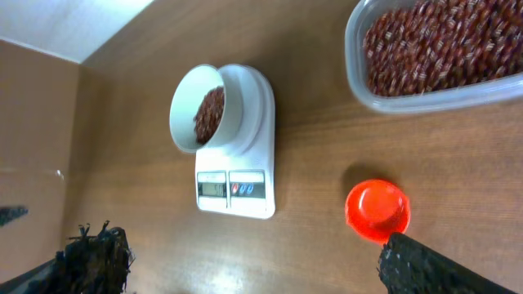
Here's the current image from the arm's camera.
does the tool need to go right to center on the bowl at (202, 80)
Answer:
no
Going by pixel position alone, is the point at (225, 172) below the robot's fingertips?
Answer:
No.
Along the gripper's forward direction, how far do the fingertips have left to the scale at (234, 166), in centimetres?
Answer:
About 27.1 centimetres.
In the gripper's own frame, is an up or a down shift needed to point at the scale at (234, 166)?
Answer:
You'd move down.
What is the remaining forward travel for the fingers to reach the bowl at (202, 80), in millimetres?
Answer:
Estimated 325 millimetres.
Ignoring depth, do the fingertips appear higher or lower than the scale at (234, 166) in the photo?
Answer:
In the photo, the fingertips appear lower than the scale at (234, 166).
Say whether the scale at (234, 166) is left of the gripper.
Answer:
yes
